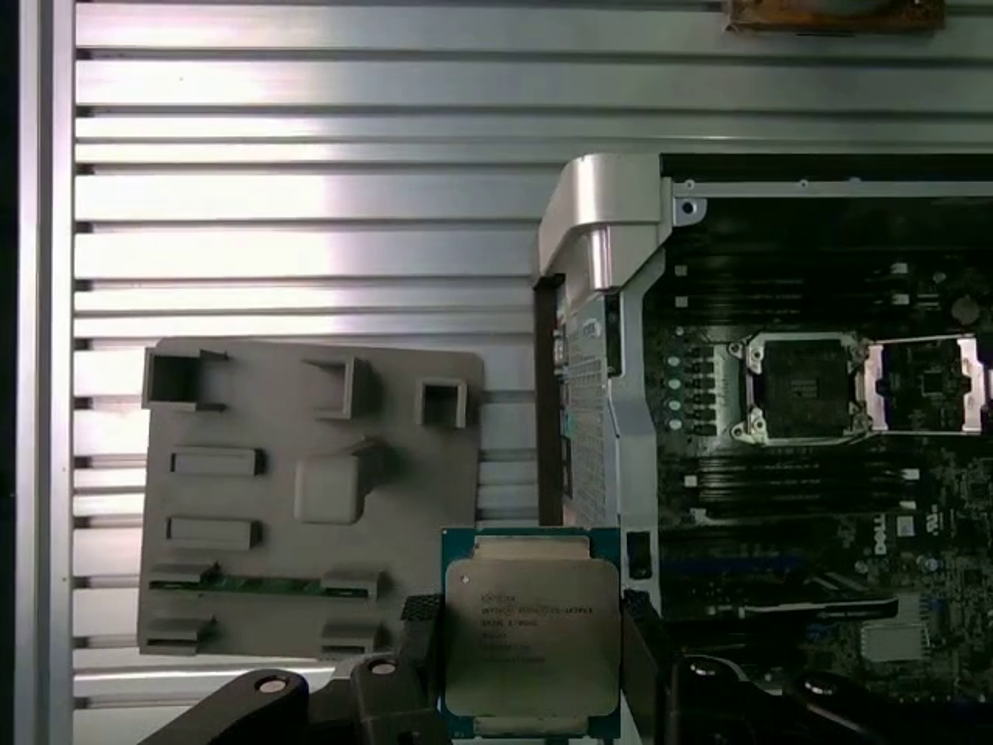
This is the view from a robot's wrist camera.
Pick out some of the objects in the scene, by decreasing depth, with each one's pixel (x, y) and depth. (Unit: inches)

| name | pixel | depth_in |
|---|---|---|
| black computer motherboard | [807, 384] | 16.1 |
| gray plastic tray | [298, 495] | 10.7 |

